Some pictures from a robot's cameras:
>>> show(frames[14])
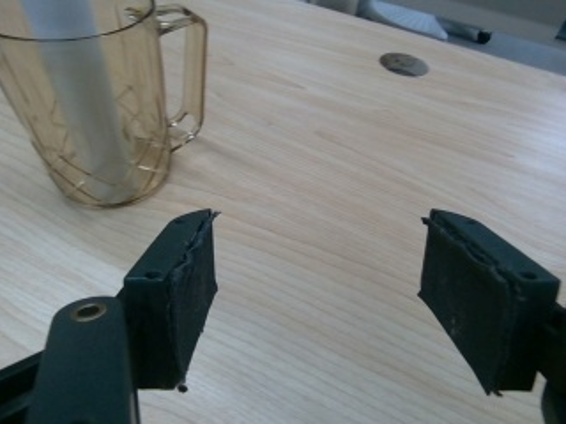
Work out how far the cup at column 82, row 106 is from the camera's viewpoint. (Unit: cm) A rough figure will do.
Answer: 17
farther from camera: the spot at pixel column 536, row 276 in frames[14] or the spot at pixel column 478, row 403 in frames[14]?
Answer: spot at pixel column 478, row 403 in frames[14]
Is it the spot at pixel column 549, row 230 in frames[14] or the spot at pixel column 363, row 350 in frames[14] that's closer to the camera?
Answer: spot at pixel column 363, row 350 in frames[14]
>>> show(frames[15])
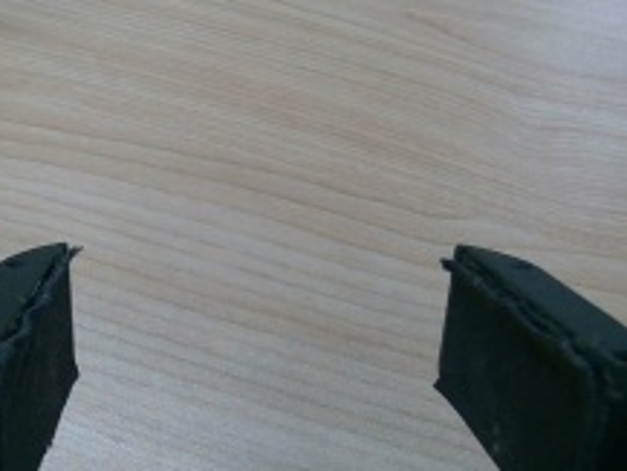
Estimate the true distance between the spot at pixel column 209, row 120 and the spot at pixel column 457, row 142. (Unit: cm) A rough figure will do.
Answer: 8
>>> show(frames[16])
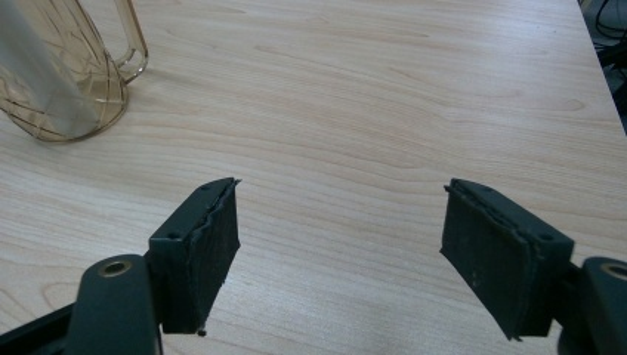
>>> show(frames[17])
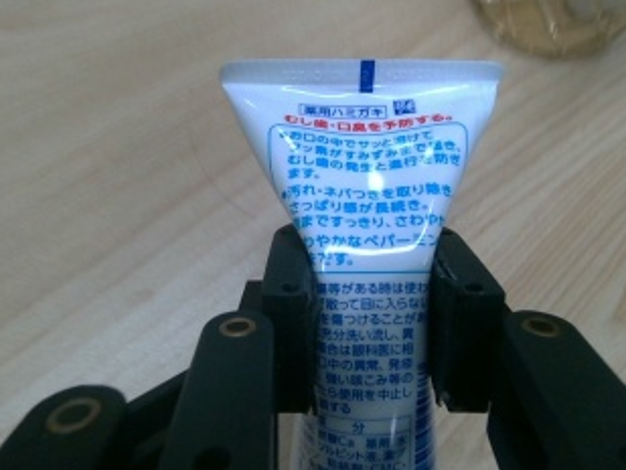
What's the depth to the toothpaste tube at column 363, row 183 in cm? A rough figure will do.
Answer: 9
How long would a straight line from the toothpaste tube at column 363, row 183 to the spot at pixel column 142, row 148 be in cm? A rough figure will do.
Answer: 11
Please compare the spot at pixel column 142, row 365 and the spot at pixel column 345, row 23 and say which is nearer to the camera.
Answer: spot at pixel column 142, row 365
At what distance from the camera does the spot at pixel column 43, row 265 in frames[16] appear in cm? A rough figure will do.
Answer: 16
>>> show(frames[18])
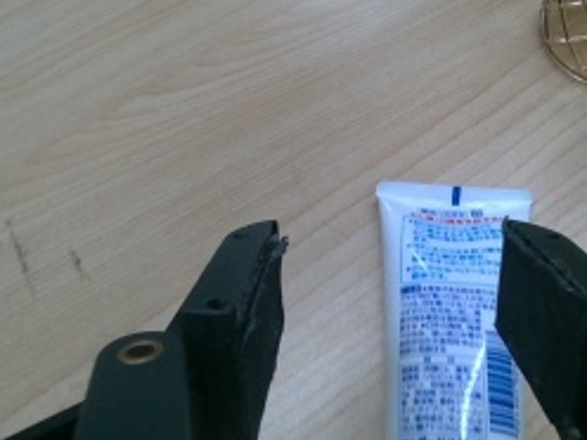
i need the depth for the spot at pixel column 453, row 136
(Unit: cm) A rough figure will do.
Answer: 22
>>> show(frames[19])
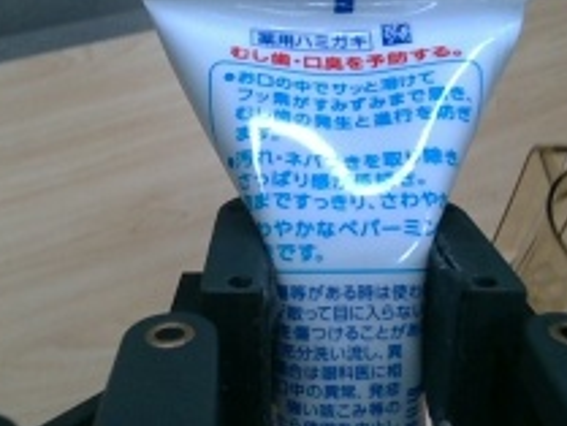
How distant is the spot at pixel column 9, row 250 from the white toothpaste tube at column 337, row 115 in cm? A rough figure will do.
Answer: 26
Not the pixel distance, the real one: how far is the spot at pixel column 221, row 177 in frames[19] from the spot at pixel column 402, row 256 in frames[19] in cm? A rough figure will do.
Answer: 27
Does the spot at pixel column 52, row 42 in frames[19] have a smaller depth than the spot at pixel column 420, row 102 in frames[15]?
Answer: No
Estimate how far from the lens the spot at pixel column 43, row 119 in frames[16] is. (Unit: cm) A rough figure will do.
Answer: 20
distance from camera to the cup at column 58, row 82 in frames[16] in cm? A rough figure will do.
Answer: 19
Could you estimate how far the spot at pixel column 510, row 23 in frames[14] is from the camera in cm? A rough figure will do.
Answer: 116
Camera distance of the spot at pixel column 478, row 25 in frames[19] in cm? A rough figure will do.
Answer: 10
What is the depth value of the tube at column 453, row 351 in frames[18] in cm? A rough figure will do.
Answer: 16
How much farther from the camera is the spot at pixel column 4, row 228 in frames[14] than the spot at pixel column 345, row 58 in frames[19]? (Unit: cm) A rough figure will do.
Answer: 12
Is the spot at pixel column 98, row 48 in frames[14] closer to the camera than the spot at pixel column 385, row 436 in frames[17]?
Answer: No
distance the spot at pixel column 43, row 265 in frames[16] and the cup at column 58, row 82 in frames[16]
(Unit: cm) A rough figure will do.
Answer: 10
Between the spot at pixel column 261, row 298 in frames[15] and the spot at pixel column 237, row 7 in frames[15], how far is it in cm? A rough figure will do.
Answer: 13
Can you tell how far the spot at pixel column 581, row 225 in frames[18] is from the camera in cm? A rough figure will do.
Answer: 20
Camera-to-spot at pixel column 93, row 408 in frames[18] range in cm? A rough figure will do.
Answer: 6
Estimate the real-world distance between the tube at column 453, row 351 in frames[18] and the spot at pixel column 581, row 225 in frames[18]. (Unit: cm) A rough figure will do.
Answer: 9
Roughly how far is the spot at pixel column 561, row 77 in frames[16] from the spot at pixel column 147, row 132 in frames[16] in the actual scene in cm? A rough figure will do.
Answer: 31
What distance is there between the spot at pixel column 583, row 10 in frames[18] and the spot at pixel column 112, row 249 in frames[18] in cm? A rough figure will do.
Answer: 22
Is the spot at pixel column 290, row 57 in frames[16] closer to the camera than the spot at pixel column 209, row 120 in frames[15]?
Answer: No
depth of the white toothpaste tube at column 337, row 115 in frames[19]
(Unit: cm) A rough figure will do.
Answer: 9
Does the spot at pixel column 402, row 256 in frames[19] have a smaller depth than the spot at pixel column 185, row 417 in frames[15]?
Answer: Yes
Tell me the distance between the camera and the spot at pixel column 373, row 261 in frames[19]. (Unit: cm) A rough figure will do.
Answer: 9
